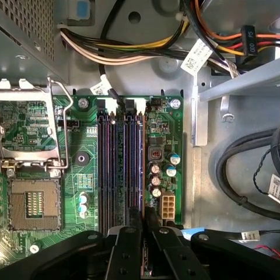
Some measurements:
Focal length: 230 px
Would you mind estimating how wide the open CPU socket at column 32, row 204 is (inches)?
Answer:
About 1.6 in.
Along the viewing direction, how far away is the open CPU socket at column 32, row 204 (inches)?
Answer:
Maybe 7.2 in.
